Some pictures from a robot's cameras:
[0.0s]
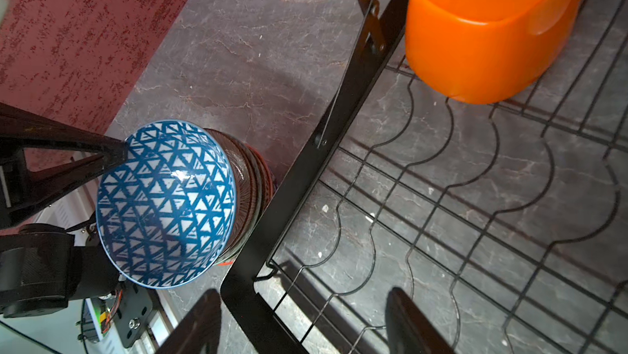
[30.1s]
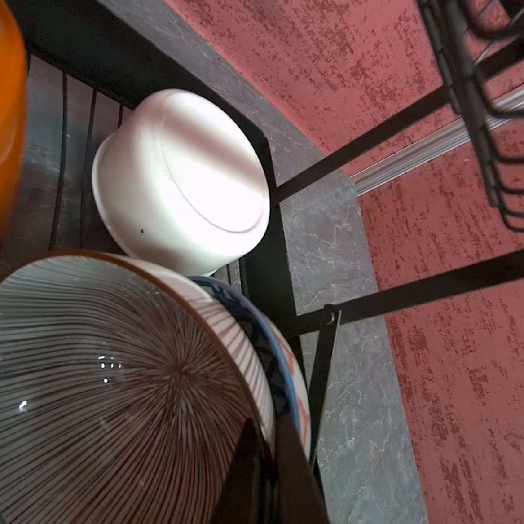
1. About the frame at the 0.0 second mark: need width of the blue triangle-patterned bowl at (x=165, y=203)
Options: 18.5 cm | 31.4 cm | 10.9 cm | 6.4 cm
10.9 cm
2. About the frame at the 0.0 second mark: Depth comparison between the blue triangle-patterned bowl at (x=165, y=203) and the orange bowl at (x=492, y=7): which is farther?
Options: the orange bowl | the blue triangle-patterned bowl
the blue triangle-patterned bowl
